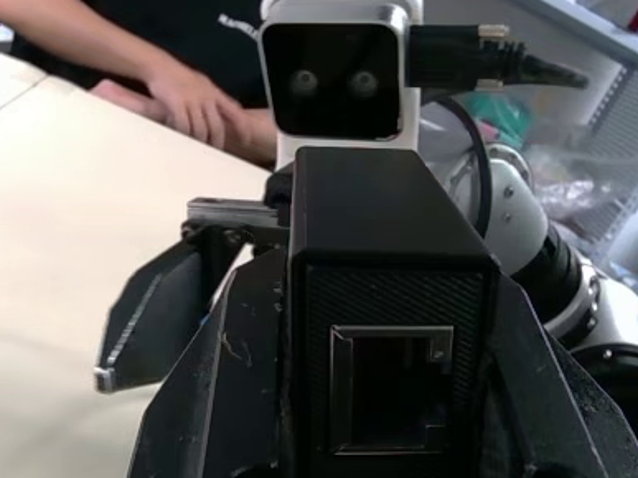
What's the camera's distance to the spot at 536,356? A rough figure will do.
approx. 7 centimeters
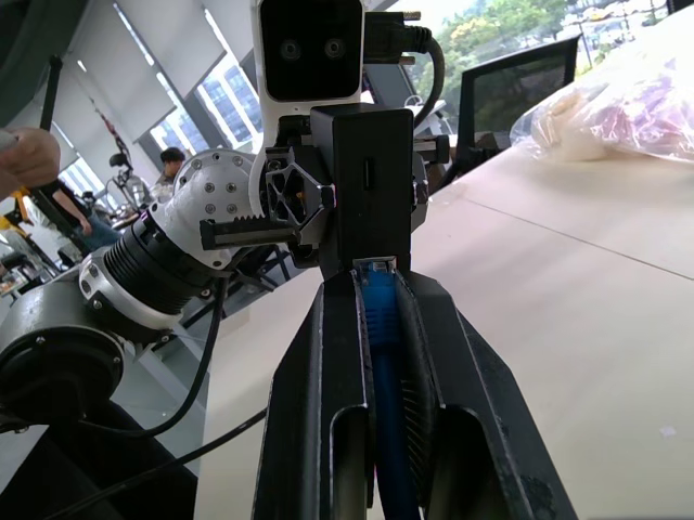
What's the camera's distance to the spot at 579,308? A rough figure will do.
approx. 30 centimeters
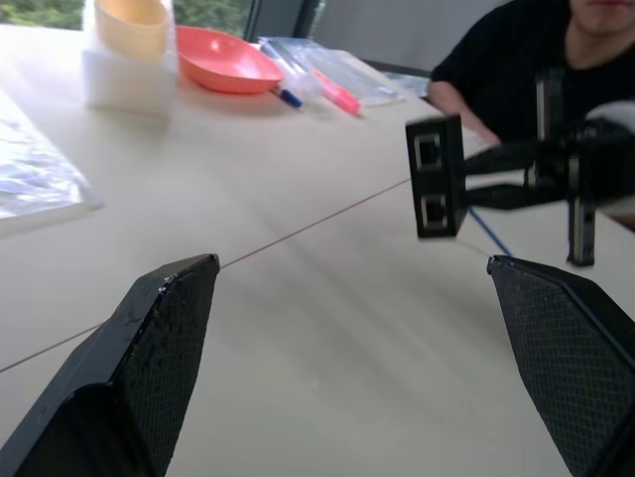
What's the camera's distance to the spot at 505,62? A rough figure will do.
approx. 83 centimeters
